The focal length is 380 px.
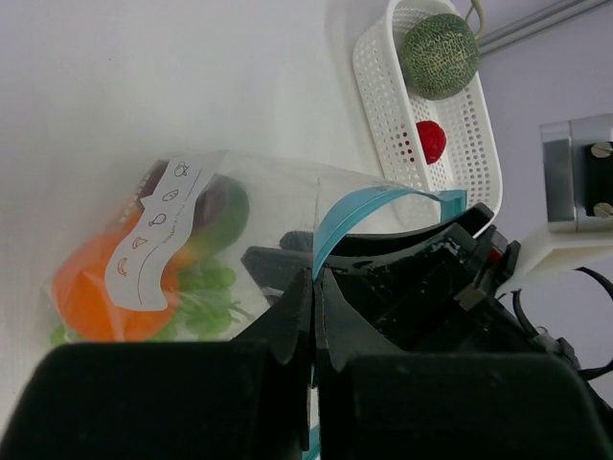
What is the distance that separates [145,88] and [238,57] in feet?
0.388

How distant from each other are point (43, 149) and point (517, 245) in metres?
0.329

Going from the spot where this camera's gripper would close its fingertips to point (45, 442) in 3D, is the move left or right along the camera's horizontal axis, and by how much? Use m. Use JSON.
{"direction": "left", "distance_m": 0.022}

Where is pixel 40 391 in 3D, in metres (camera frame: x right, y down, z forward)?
(-0.024, 0.014, 0.032)

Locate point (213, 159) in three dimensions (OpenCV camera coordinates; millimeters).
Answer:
(-98, -71, 373)

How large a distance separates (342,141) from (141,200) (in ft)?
0.934

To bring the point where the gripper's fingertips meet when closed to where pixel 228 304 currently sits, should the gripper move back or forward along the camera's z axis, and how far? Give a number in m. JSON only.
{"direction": "forward", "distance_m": 0.184}

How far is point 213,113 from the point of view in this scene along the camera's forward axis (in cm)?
38.3

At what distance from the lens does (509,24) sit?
0.722 m

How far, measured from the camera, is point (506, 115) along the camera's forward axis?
0.741 m

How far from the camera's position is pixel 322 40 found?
0.499 metres

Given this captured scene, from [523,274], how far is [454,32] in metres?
0.486

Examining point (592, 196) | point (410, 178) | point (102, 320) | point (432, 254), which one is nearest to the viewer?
point (592, 196)

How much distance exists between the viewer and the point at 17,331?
26.6 cm

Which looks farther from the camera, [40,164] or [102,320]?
[40,164]

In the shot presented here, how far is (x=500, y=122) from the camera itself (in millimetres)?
748

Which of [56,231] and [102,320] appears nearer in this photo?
[102,320]

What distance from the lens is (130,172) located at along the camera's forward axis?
0.326 meters

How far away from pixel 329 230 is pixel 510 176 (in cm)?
69.9

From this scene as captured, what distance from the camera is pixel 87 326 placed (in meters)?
0.242

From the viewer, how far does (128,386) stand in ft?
0.106

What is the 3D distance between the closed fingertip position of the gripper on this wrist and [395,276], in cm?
3.8

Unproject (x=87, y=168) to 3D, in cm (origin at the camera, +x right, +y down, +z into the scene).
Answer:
(-18.3, -5.1, 30.4)

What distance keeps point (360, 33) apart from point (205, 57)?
27.8 centimetres

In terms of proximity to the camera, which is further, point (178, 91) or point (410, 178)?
point (410, 178)

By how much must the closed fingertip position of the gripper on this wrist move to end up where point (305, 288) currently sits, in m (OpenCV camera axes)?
(-0.003, -0.001, -0.030)

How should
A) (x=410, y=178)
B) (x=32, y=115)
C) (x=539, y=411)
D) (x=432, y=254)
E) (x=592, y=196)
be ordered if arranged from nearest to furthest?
(x=539, y=411) → (x=592, y=196) → (x=432, y=254) → (x=32, y=115) → (x=410, y=178)
